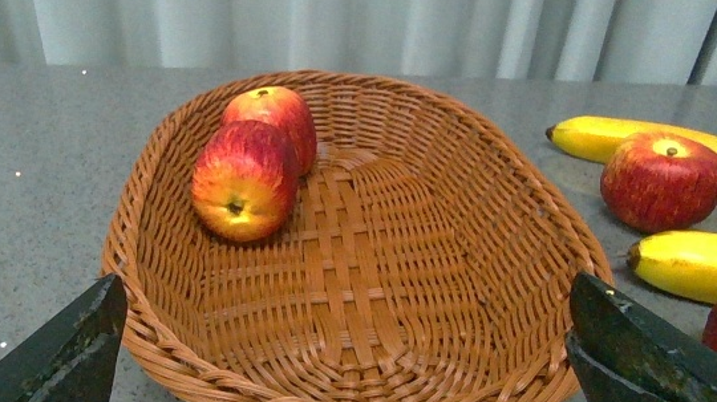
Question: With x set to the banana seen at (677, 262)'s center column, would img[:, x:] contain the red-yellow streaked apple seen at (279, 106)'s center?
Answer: no

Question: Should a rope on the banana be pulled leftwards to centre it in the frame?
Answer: yes

